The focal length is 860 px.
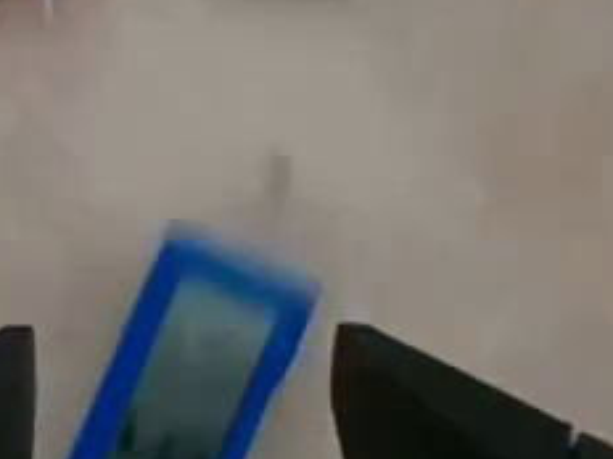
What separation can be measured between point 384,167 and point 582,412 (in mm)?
70

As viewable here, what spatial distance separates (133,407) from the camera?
0.568 feet

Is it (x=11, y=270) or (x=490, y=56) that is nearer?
(x=11, y=270)

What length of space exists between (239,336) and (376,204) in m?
0.047

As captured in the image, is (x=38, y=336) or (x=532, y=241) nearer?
(x=38, y=336)

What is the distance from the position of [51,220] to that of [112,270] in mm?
18

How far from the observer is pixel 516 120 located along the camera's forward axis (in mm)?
213

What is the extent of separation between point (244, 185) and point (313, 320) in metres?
0.034

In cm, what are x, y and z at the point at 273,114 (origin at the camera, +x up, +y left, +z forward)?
(2.7, 0.8, 20.0)

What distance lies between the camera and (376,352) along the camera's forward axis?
9.9 centimetres

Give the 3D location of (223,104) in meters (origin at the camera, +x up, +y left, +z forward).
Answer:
(0.029, 0.020, 0.197)

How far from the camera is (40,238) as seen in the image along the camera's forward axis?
0.605ft

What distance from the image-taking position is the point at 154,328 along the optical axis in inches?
6.94

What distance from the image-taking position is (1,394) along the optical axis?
0.260 feet

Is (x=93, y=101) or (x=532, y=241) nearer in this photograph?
(x=93, y=101)

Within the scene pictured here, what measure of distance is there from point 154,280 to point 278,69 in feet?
0.192

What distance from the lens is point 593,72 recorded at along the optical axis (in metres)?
0.219

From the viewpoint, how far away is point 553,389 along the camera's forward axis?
8.21 inches

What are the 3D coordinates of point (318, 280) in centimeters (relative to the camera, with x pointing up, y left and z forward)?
(-1.2, -0.2, 19.8)

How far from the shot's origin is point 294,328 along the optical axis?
0.608ft

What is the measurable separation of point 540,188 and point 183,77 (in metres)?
0.086
